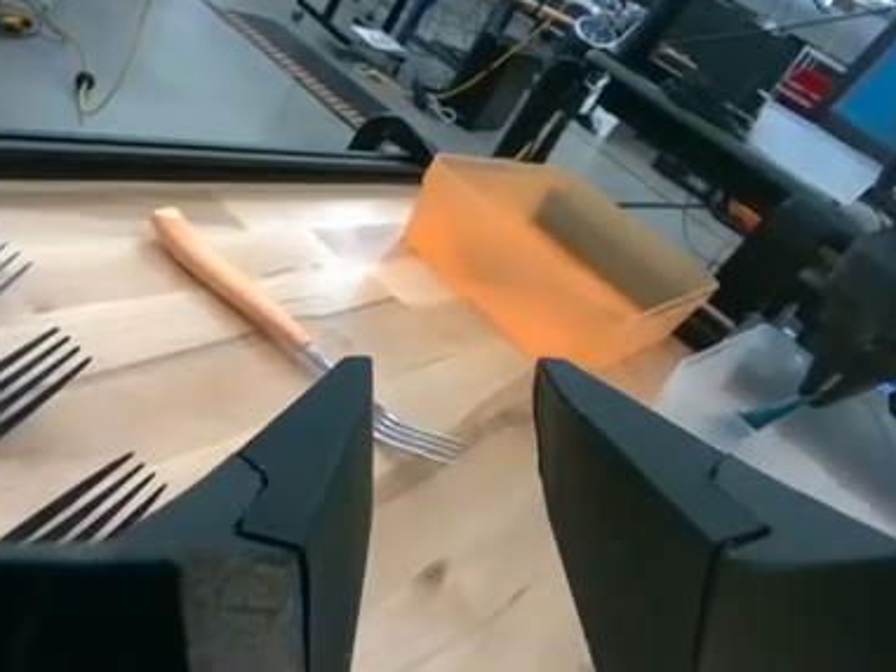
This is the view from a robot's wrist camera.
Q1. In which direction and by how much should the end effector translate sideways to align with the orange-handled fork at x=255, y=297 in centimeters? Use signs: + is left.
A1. 7.9

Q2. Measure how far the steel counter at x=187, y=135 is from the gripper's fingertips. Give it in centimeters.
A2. can't see any steel counter

